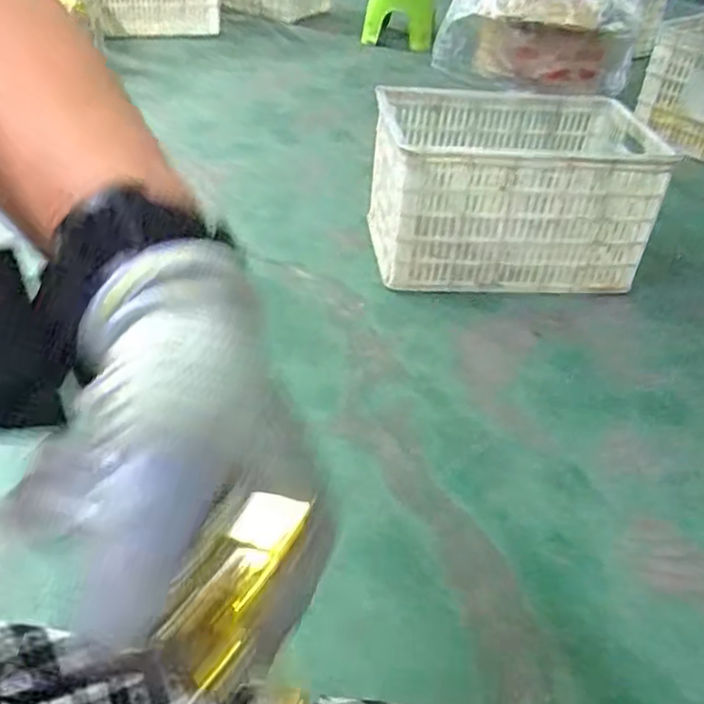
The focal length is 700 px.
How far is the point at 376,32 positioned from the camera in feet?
6.778

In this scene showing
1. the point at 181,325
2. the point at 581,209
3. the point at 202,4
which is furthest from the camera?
the point at 202,4

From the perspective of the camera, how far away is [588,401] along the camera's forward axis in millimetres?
981

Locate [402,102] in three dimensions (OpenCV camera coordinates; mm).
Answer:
(87, -430, 1211)

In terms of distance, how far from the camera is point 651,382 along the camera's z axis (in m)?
1.011

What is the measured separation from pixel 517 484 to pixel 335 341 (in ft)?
1.203

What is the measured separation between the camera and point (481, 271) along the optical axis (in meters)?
1.170

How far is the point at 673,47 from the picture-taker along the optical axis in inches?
63.84

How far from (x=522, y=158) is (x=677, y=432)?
0.450m

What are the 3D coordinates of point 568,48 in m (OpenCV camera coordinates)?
(0.545, -0.765, 1.771)

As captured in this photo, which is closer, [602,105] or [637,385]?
[637,385]

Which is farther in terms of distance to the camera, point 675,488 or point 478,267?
point 478,267

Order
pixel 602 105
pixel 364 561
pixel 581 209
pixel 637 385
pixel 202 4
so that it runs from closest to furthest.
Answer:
pixel 364 561 < pixel 637 385 < pixel 581 209 < pixel 602 105 < pixel 202 4

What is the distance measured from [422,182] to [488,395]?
0.343 metres

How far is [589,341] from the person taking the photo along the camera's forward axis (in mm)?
1102

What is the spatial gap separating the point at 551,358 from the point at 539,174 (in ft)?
0.915

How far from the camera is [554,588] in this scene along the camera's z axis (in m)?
0.770

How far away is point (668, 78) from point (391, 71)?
87.7 centimetres

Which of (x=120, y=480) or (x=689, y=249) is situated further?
(x=689, y=249)

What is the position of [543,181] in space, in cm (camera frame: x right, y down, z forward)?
(29.3, -26.1, 107.5)

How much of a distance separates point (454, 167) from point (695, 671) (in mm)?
722

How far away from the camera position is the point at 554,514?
844 mm

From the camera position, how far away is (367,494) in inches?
33.53
